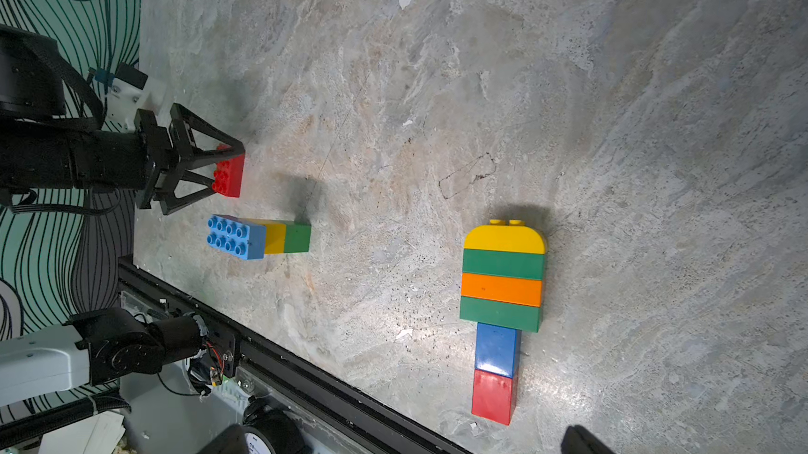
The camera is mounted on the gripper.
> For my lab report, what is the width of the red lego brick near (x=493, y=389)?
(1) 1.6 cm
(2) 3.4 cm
(2) 3.4 cm
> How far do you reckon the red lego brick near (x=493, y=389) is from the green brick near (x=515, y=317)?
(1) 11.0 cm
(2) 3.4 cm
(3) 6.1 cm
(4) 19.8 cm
(3) 6.1 cm
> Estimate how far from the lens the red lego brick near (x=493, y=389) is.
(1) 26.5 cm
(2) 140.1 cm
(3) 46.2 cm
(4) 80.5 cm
(1) 26.5 cm
